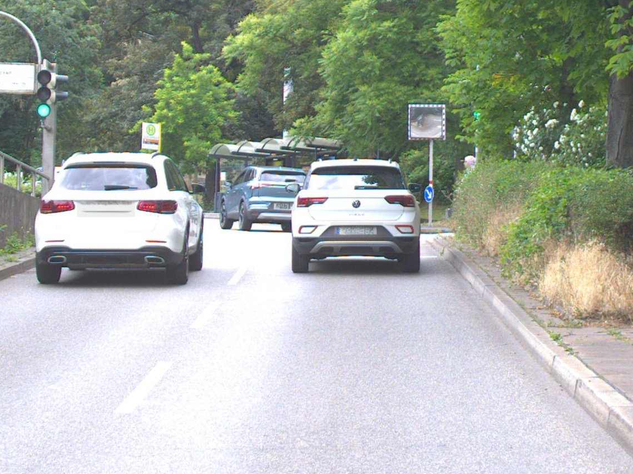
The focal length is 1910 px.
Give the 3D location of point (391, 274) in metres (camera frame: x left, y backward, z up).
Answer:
(-1.04, -26.29, -0.52)

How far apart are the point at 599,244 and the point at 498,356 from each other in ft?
12.7

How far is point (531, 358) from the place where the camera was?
51.0 ft

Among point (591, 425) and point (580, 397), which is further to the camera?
point (580, 397)

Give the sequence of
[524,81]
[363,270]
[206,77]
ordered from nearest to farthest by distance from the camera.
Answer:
[363,270] → [524,81] → [206,77]

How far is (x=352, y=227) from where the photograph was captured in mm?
25083

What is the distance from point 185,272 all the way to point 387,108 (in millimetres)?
31959

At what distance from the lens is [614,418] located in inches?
442

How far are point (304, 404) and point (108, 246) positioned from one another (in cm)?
1027

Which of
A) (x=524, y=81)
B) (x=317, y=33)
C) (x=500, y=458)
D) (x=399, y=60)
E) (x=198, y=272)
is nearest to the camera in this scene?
(x=500, y=458)

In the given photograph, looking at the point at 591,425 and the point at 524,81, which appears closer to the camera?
the point at 591,425

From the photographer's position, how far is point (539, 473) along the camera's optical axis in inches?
387

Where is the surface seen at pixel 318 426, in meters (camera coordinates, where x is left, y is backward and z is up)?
(-0.01, -11.44, -1.13)

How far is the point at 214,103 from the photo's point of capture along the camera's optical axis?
77724mm

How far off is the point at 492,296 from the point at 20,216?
26.3ft

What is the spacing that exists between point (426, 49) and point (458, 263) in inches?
1136

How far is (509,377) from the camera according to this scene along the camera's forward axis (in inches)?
557

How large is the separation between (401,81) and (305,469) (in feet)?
154

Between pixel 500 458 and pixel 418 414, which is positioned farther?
pixel 418 414

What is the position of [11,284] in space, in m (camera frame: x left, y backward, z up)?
(3.77, -23.72, -0.59)

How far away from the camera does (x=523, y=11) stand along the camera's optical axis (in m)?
31.2

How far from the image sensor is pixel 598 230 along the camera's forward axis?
19.3 metres

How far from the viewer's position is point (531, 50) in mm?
34172
